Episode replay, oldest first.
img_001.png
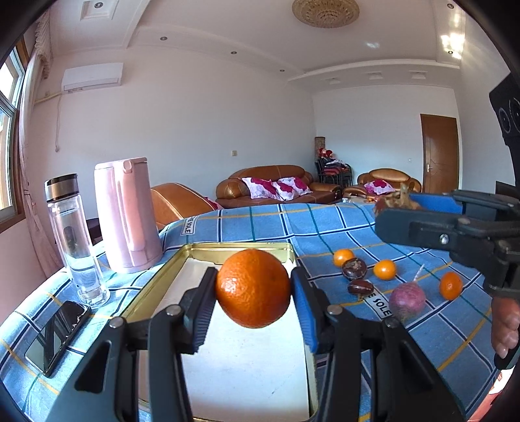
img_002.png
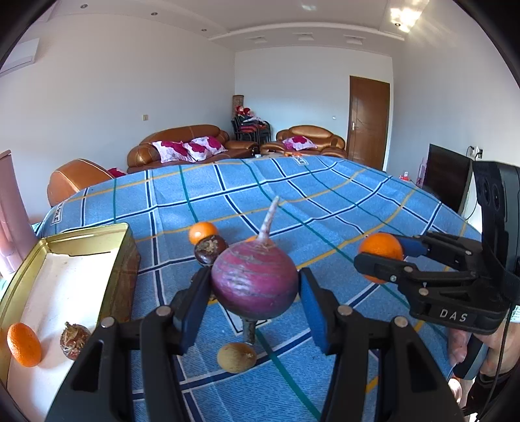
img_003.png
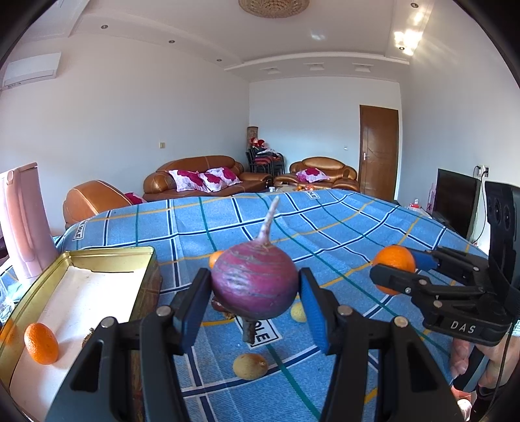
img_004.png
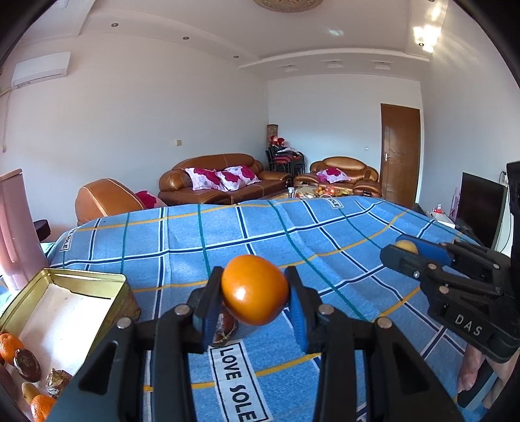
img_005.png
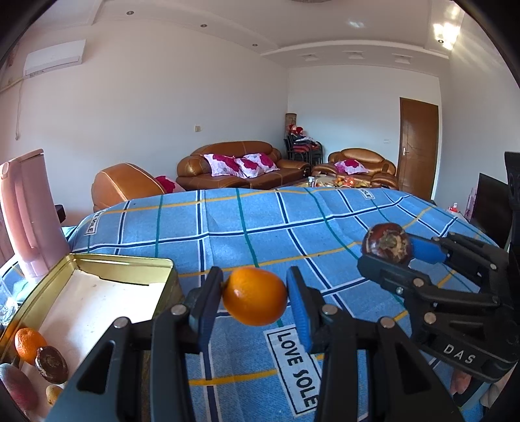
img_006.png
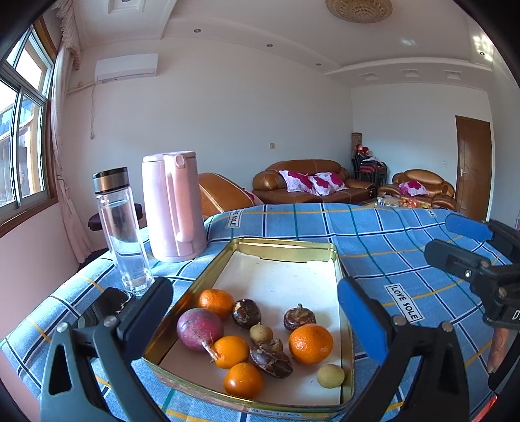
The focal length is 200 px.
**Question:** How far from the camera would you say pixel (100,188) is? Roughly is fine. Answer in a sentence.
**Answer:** I'd say 9 in.

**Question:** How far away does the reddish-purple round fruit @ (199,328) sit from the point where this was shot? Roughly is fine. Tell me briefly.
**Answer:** Close to 7 in.

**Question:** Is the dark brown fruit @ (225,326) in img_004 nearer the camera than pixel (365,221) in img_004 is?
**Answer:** Yes

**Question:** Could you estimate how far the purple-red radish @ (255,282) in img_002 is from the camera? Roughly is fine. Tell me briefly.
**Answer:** Estimated at 4 in.

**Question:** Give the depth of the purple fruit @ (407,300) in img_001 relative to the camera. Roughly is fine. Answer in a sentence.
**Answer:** The depth is 7 in.

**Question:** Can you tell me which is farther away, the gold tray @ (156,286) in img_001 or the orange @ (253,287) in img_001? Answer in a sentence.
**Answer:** That would be the gold tray.

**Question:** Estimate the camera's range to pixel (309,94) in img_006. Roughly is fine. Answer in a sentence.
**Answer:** It's about 120 in away.

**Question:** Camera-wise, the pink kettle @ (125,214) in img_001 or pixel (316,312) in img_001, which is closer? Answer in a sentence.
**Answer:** The closer one is pixel (316,312) in img_001.

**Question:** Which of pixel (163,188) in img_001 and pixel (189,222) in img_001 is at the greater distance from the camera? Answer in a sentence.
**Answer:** Pixel (163,188) in img_001 is the farther one.

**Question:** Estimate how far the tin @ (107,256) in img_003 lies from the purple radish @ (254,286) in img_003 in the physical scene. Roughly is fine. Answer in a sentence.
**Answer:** They're about 11 in apart.

